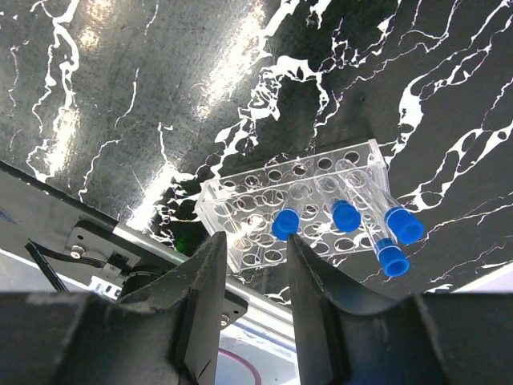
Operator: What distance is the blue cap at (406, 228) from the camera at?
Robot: Estimated at 14.7 cm.
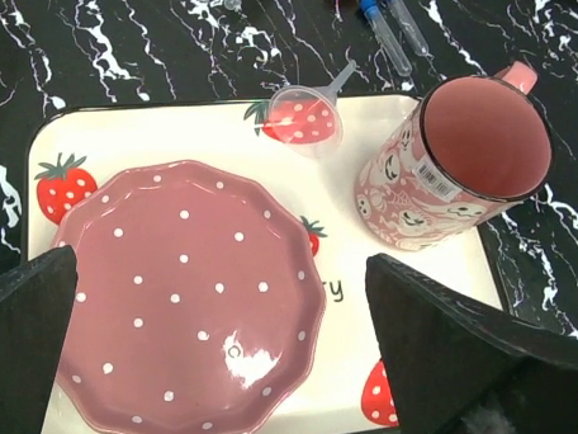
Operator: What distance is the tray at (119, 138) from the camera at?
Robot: Estimated at 39.4 cm.
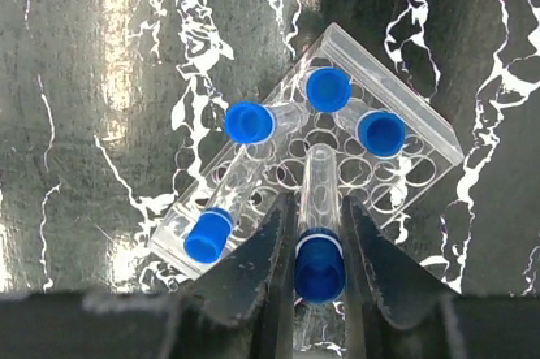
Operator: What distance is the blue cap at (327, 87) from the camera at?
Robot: Estimated at 15.1 cm.
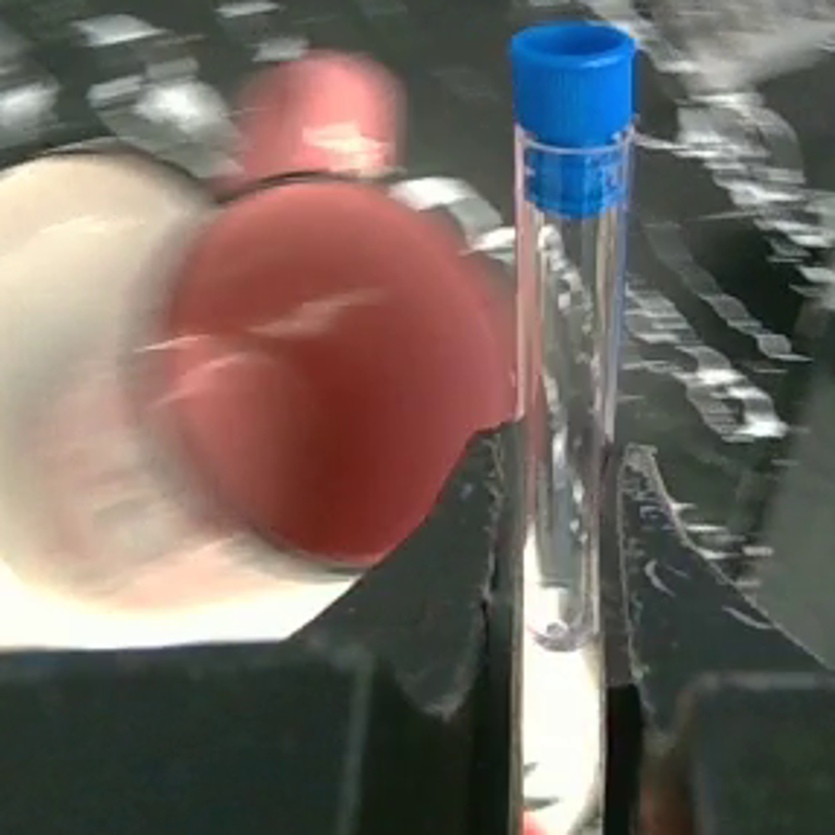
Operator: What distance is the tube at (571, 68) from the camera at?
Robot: Estimated at 11.5 cm.
